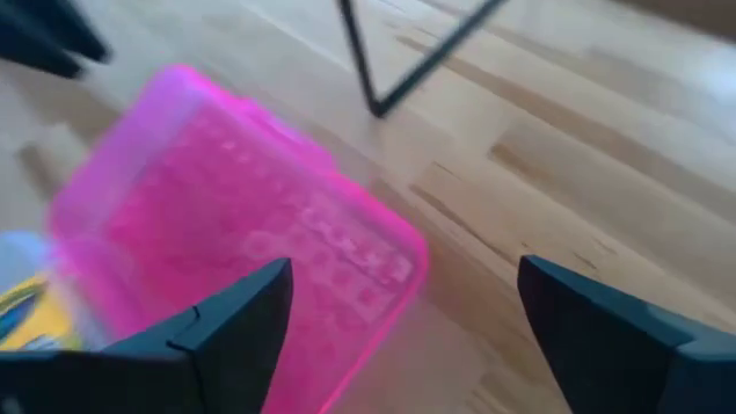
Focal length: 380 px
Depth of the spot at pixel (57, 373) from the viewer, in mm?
About 36 millimeters
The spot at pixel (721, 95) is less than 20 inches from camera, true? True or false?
True
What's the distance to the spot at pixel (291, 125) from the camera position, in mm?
About 271 millimeters
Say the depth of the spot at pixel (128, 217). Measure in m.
About 0.258 meters
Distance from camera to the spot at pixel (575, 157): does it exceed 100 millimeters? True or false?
True
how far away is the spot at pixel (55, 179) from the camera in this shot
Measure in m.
About 0.290 meters
